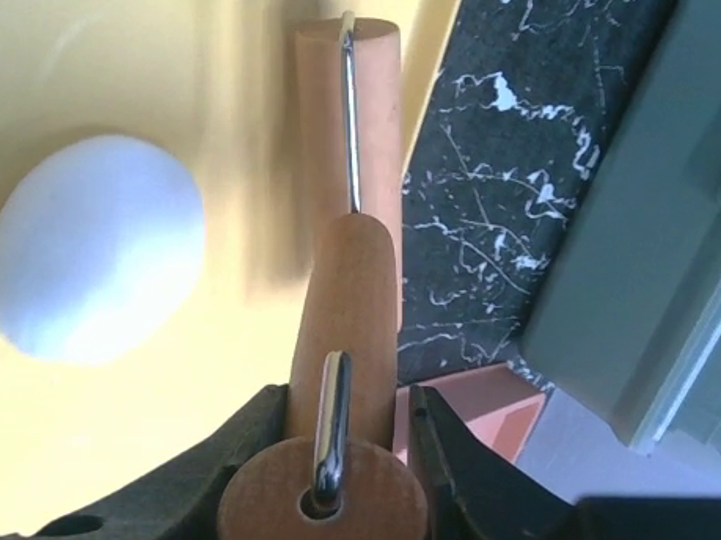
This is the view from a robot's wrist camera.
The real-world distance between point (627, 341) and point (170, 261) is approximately 13.5 inches.
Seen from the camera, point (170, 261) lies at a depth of 7.2 inches.
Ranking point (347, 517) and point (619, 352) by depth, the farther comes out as point (619, 352).
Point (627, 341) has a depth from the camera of 17.3 inches.
